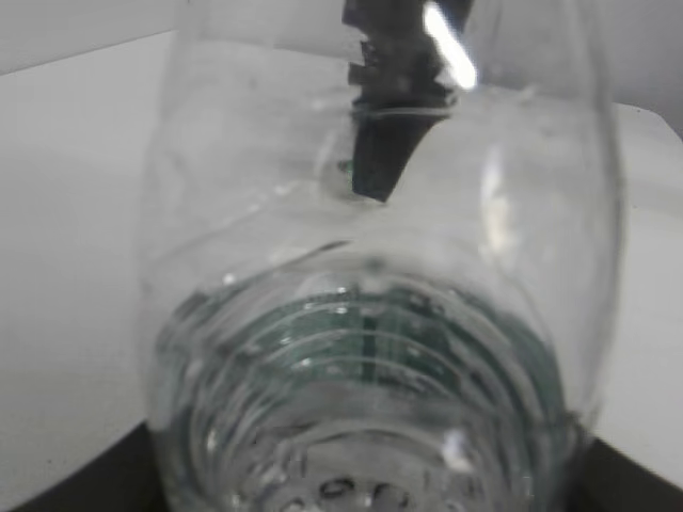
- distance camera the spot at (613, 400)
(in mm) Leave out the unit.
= 204
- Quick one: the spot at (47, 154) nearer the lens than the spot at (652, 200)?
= yes
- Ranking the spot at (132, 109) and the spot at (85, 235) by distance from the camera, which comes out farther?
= spot at (132, 109)
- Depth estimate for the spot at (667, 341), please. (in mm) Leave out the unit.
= 246
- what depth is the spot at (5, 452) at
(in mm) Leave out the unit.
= 168
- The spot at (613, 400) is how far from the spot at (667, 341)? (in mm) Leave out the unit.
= 64
